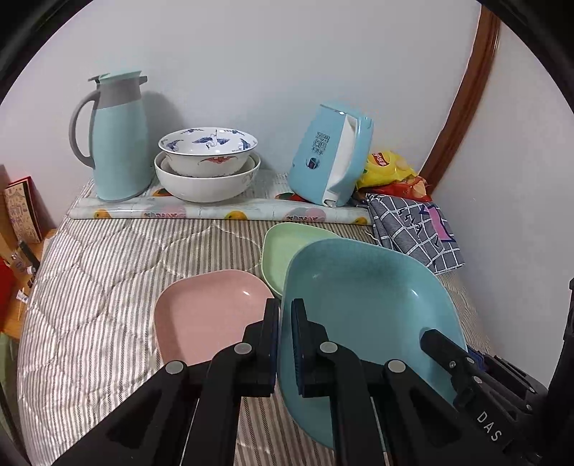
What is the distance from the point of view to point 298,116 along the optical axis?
43.4 centimetres

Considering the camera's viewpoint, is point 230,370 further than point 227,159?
No

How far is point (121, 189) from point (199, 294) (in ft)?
0.863

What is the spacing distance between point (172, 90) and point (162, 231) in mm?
296

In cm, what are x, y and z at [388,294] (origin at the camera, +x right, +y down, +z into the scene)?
(8.8, 3.7, 16.6)

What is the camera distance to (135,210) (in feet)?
0.990

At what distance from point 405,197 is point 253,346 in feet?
1.713

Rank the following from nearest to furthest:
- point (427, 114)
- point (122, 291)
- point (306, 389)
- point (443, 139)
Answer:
point (306, 389) < point (122, 291) < point (427, 114) < point (443, 139)

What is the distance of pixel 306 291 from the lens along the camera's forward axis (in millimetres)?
149

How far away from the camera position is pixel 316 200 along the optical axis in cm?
42.9

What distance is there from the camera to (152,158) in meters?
0.399

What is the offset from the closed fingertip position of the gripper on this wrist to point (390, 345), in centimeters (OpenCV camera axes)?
(8.1, 3.8, 1.0)

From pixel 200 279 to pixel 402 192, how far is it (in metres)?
0.485

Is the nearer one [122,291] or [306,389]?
[306,389]

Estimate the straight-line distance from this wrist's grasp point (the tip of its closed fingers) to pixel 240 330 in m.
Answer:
0.134

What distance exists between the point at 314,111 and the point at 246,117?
153 mm

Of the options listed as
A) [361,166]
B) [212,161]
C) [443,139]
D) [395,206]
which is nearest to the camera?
[212,161]

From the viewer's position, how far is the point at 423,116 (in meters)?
0.463

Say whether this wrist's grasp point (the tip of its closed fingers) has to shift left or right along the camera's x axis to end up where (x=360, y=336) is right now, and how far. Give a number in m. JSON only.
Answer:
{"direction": "right", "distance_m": 0.055}

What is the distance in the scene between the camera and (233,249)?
1.066ft

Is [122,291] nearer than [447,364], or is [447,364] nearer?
[447,364]

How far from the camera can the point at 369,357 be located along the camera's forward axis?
0.133 m

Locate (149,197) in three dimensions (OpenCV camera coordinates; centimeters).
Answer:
(-24.4, -9.4, 34.0)

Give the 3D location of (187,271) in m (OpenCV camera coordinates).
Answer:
(-0.130, 0.031, 0.281)

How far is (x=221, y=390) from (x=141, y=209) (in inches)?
13.62

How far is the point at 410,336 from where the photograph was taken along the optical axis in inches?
5.72

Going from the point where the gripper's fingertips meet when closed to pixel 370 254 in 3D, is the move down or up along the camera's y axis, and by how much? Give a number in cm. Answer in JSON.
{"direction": "up", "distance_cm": 3.1}
